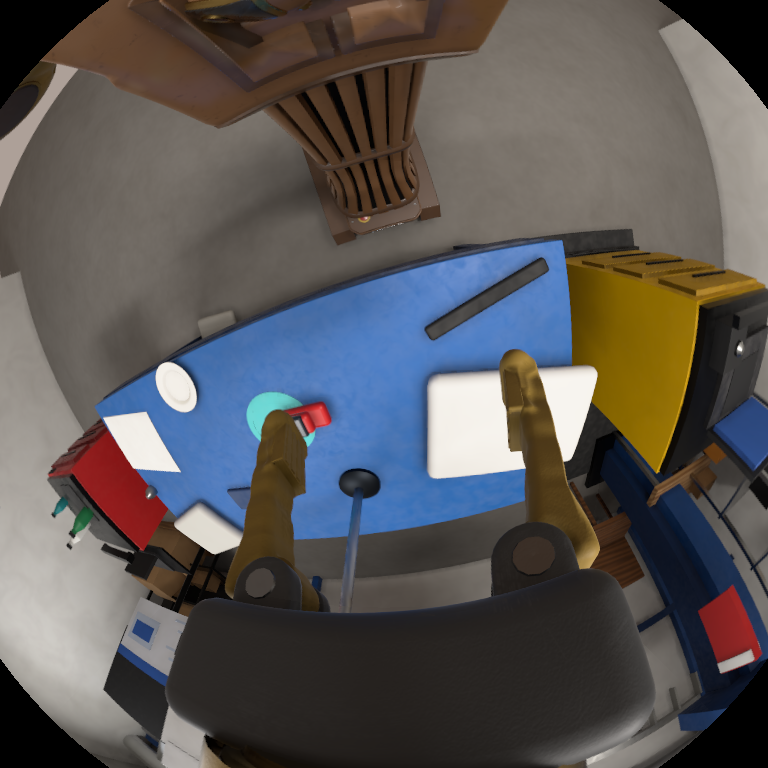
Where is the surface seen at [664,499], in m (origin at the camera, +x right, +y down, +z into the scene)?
(1.746, 0.719, 1.044)

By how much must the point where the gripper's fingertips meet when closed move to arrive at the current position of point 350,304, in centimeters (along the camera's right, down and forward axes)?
(-7.2, -16.9, 41.6)

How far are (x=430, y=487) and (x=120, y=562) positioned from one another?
12.161 ft

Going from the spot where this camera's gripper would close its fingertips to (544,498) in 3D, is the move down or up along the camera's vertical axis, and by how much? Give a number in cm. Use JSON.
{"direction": "down", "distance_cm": 1.8}

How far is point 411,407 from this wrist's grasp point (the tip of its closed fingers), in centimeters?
52.9

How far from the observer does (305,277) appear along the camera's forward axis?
1258 millimetres

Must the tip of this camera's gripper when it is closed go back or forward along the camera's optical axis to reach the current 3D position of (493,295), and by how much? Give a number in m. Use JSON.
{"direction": "forward", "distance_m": 0.380}

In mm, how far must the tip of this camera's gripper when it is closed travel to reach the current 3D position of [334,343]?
478

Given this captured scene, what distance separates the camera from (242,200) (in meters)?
1.06

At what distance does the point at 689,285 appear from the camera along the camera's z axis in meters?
0.40

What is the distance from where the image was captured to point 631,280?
0.59m

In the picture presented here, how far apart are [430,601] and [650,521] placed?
207.6cm

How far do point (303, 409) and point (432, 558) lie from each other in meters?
2.47

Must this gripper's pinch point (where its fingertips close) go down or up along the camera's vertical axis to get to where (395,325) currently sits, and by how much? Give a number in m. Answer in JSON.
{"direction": "up", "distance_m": 0.129}

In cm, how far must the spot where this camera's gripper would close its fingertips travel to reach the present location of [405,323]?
45.3

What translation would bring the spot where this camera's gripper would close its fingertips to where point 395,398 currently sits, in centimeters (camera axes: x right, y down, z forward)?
(2.1, 2.3, 51.3)

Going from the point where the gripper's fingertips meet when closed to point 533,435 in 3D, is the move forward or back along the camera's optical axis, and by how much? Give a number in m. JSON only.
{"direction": "back", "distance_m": 0.057}

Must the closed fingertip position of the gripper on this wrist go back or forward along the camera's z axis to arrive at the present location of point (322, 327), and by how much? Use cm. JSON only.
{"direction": "forward", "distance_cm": 43.9}

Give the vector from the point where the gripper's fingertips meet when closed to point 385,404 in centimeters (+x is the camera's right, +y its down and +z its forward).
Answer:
(-0.2, 3.7, 52.1)

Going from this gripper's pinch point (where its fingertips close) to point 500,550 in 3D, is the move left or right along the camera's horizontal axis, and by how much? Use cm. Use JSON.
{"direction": "right", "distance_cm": 1.9}
